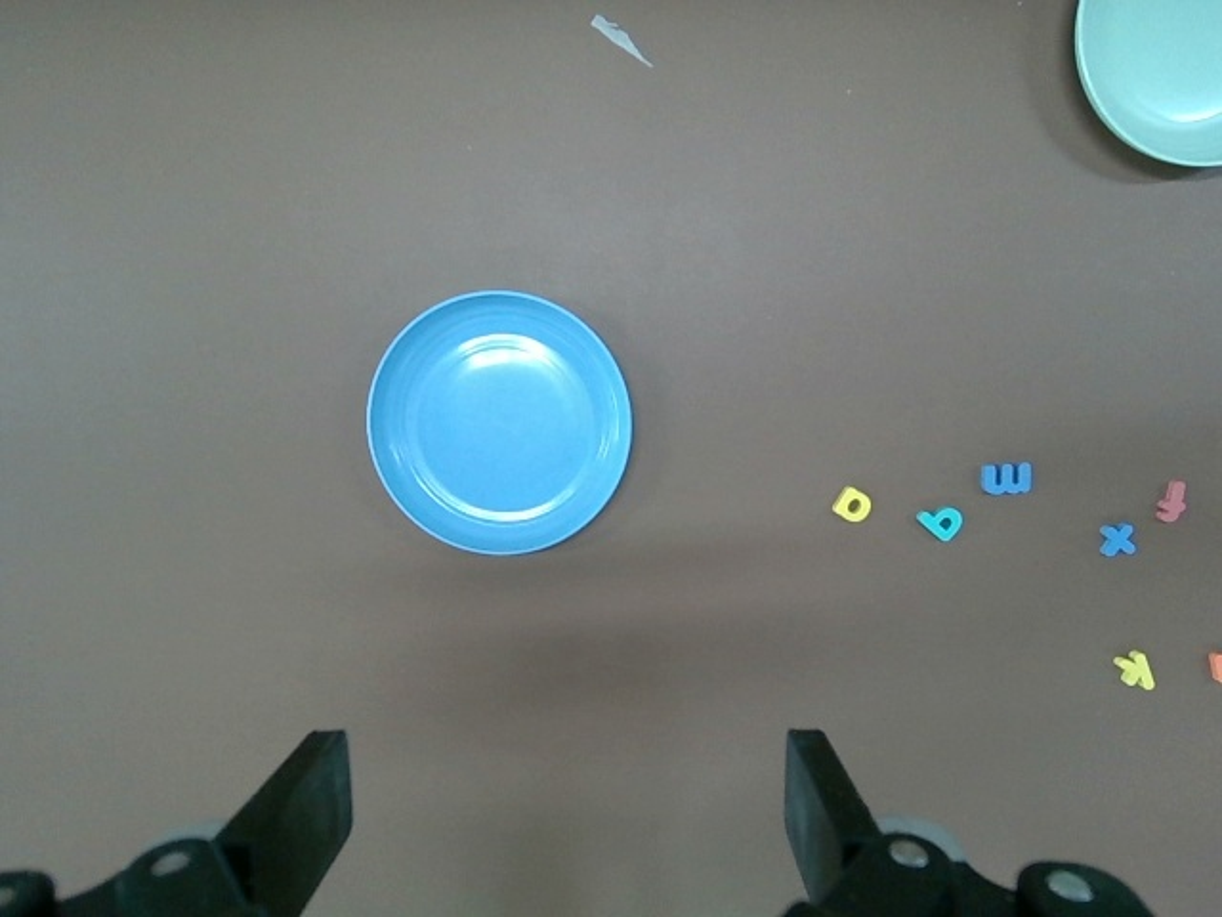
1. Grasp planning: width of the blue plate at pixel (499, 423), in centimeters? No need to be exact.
20 cm
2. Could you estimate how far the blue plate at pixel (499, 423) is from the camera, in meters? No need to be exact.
0.57 m
